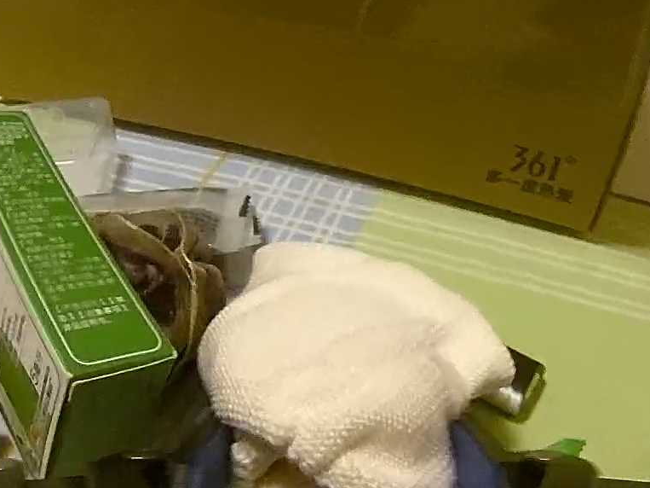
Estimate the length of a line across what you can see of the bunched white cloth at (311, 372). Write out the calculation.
Physical size: about 6.1 cm
Endpoints: (218, 313), (452, 462)
Size in pixels = sqrt((452 - 218)^2 + (462 - 313)^2) = 277 px
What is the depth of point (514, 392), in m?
0.198
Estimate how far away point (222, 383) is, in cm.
12.6
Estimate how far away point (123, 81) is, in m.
0.287
